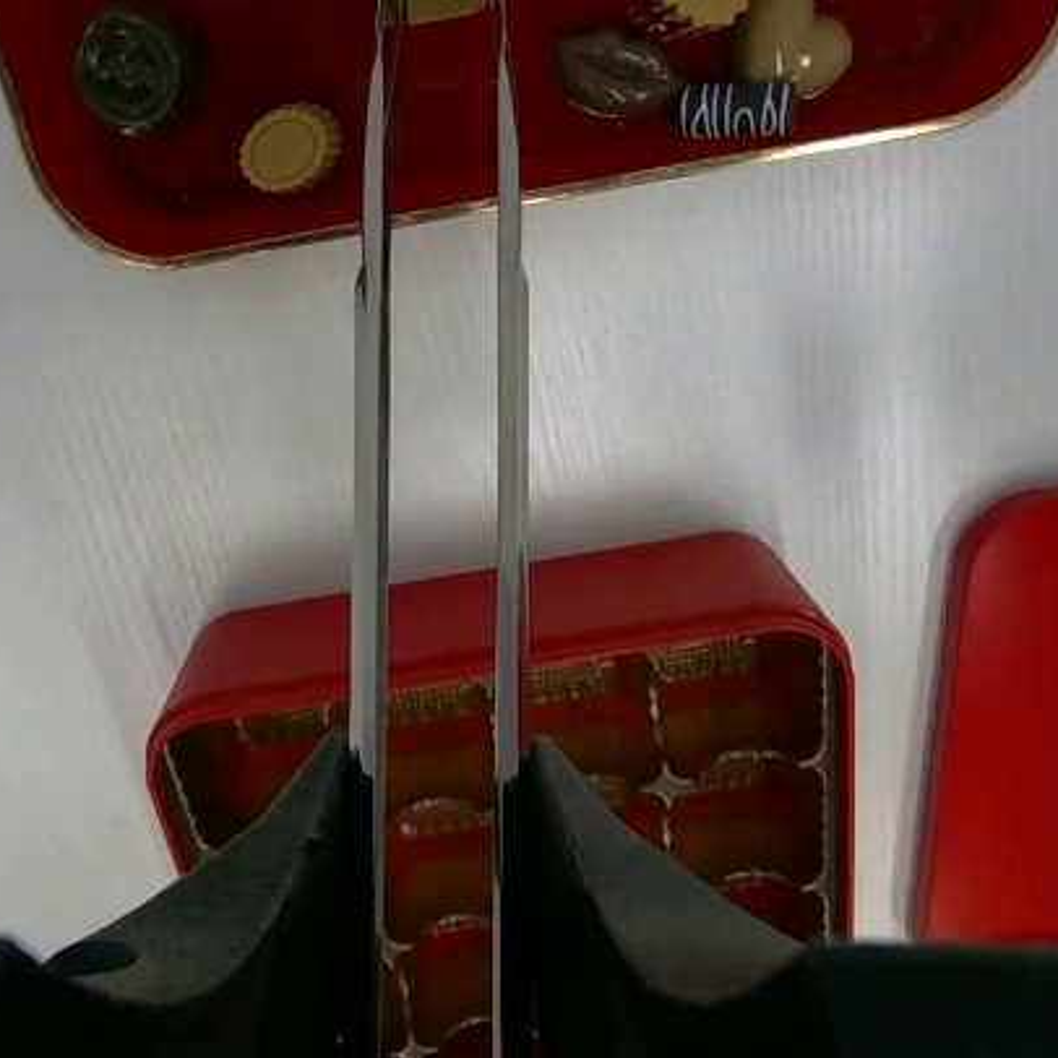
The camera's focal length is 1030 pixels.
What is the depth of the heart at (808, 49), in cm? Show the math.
Physical span ≈ 2.7 cm
Edges: (736, 49), (850, 49)
Apparent span = 850 − 736 = 114 px
Depth = focal length × physical span ÷ apparent span = 1030 × 2.7 ÷ 114 = 24.4 cm
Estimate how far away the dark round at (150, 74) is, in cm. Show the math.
Physical span ≈ 2.7 cm
Edges: (79, 60), (202, 85)
Apparent span = √((202 − 79)² + (85 − 60)²) = 126 px
Depth = focal length × physical span ÷ apparent span = 1030 × 2.7 ÷ 126 = 22.1 cm
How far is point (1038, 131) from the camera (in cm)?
25.3
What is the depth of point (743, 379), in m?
0.279
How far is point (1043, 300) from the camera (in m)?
0.271
